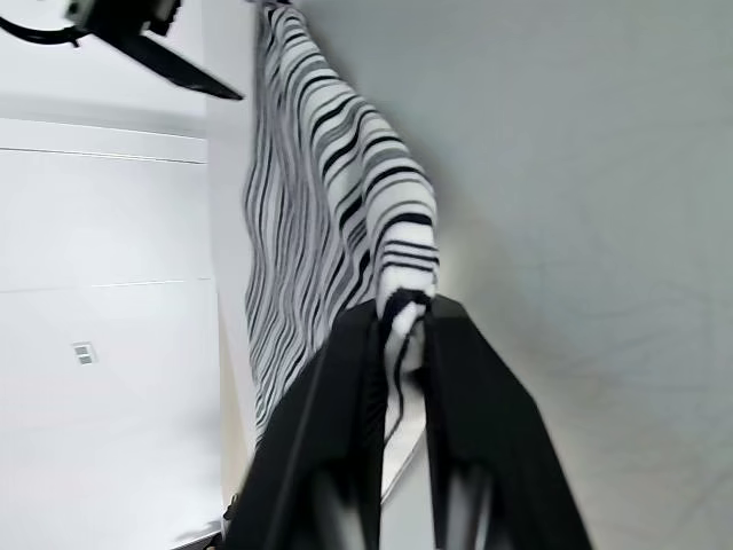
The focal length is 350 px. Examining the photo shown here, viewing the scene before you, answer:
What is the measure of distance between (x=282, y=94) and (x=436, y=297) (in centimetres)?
16.0

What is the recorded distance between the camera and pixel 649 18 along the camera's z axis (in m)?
0.07

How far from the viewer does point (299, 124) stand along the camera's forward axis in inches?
6.42

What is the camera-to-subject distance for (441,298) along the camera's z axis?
7.9 cm

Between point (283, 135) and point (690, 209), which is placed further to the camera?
point (283, 135)

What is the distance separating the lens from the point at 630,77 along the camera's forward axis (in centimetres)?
7.6

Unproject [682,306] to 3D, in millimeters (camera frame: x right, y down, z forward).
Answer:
(62, 3, 72)

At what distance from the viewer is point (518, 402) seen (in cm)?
6.1

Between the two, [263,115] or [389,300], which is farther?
[263,115]

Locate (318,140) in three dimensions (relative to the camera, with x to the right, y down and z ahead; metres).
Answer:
(-0.025, -0.063, 0.143)

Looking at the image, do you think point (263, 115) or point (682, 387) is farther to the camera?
point (263, 115)

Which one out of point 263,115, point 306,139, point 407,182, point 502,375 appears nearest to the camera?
point 502,375

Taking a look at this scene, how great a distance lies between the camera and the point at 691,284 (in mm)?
70

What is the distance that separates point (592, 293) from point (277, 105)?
0.19 meters

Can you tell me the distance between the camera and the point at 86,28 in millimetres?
194

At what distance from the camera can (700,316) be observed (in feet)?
0.23

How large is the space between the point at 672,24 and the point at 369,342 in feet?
0.29

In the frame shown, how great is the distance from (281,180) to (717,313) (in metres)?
0.20

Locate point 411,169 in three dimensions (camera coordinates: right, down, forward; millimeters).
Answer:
(9, -35, 96)

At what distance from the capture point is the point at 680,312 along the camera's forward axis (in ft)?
0.24

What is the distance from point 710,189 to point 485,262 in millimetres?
50

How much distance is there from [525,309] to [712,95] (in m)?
0.06

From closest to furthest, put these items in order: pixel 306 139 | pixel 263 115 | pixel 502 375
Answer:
pixel 502 375
pixel 306 139
pixel 263 115
